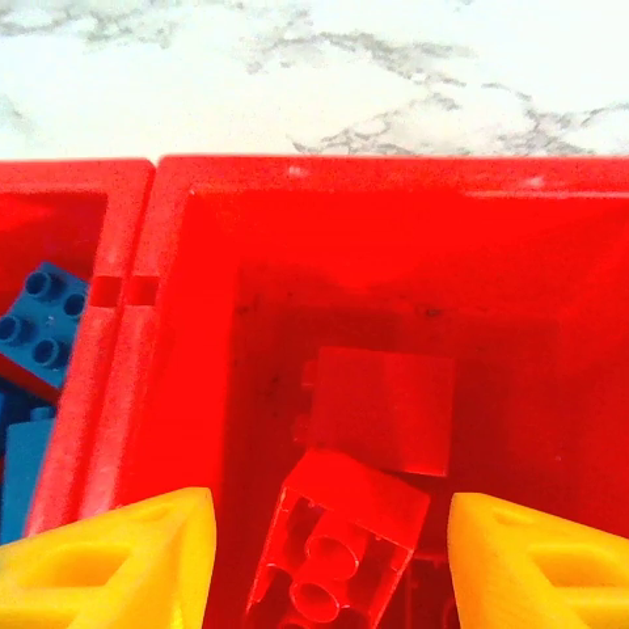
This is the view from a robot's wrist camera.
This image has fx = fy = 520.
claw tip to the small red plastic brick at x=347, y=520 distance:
30 mm
